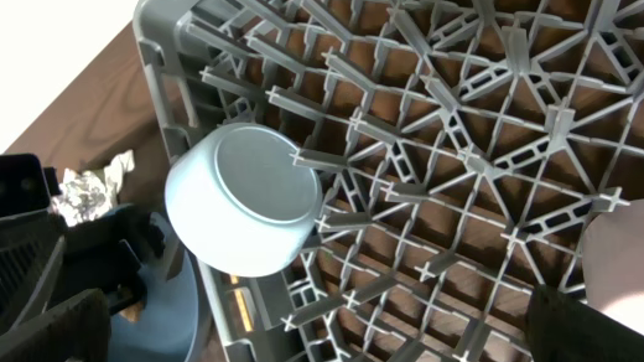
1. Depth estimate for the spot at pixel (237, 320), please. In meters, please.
0.314 metres.
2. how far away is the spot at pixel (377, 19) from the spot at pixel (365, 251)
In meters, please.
0.205 metres.
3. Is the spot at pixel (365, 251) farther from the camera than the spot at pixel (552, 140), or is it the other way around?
The spot at pixel (365, 251).
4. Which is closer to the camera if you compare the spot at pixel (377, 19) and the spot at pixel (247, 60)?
The spot at pixel (377, 19).
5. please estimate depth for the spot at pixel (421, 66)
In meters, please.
0.328 metres.
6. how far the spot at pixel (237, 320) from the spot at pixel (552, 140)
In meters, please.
0.266 metres.
